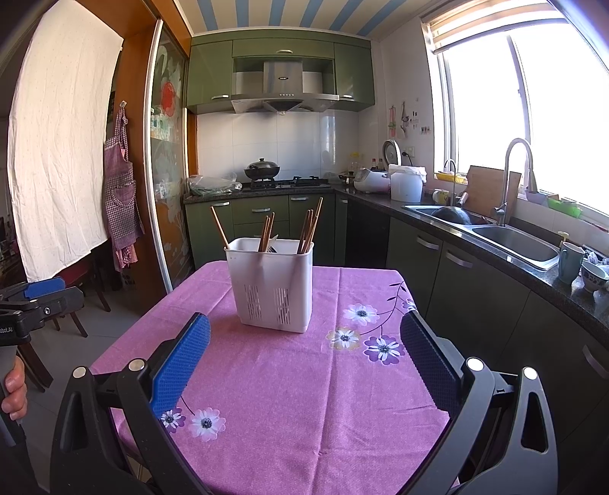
1. Please tell me the depth of the surface at (214, 142) as seen from the camera. (Unit: inches) Number only.
81.6
2. If I'm looking through this camera, how far away is the surface at (220, 339), in inches? Number only.
15.3
3. Which is the far one, the surface at (124, 351) or the surface at (429, 257)?
surface at (429, 257)
4. What's the camera depth reading for the surface at (461, 102), in inches? Number only.
43.5
5. Distance from camera to the surface at (353, 212): does it exceed 30 inches?
yes
